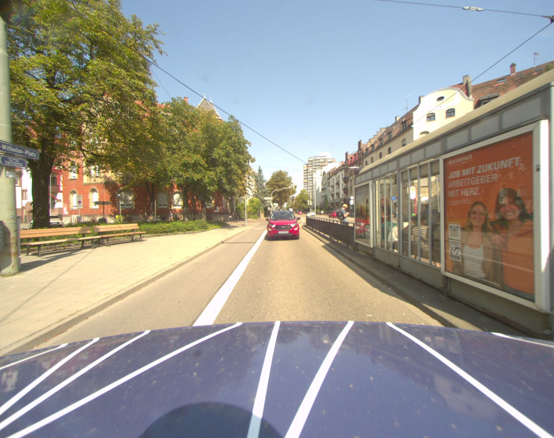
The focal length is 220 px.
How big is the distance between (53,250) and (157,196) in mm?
24573

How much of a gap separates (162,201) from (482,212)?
3449 centimetres

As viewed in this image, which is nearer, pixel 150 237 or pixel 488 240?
pixel 488 240

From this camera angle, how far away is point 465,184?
289 cm

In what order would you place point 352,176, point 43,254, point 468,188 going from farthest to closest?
point 352,176
point 43,254
point 468,188

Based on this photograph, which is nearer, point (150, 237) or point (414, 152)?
point (414, 152)

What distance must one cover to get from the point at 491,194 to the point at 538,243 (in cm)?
69

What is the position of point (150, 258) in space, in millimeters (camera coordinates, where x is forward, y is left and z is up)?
(7629, 4423, -1384)

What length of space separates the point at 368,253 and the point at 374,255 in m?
0.66

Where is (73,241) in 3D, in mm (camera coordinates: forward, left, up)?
(8811, 8242, -884)

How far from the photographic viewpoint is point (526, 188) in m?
2.18

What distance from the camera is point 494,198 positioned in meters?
2.51

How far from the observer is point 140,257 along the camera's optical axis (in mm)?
7828

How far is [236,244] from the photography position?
11.3 metres

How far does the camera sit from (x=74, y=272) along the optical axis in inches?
228

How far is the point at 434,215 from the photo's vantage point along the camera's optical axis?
3.60 m

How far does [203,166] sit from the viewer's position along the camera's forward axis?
19.6 metres

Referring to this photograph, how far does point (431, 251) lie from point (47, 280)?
26.7ft

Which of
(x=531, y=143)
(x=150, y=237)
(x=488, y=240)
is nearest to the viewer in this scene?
(x=531, y=143)

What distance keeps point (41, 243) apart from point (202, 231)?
332 inches

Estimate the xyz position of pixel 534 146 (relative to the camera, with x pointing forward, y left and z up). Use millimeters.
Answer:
(2068, -2484, 704)

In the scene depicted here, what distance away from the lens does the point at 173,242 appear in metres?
11.3

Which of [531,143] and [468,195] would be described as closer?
[531,143]
